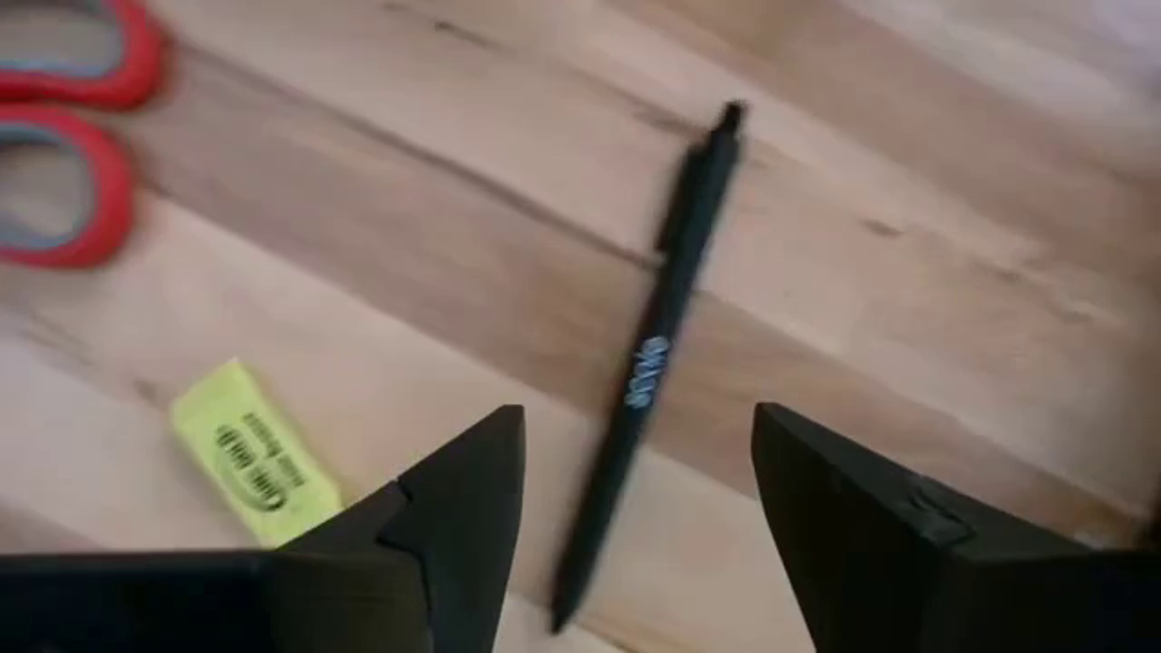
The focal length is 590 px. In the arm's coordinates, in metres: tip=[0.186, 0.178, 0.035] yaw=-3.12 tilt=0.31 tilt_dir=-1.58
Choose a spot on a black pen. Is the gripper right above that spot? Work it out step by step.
Black pen: at (646, 363)
Where the gripper would land: (630, 390)
Offset right in the picture ≈ 0.004 m
Offset up in the picture ≈ 0.007 m
Picture right, in the arm's axes = (cos(yaw), sin(yaw)) = (cos(-3.12), sin(-3.12)) = (-1.000, -0.022)
Picture up, in the arm's axes = (-sin(yaw), cos(yaw)) = (0.022, -1.000)
Move = offset right × picture right + offset up × picture up = 0.004 × (-1.000, -0.022) + 0.007 × (0.022, -1.000) = (-0.004, -0.007) m
Target = tip + move = (0.186, 0.178) + (-0.004, -0.007) = (0.182, 0.171) m
Distance to move = √((-0.004)² + (-0.007)²) = 0.008 m
Lined up (within 0.02 m)? 0.008 < 0.02, so yes
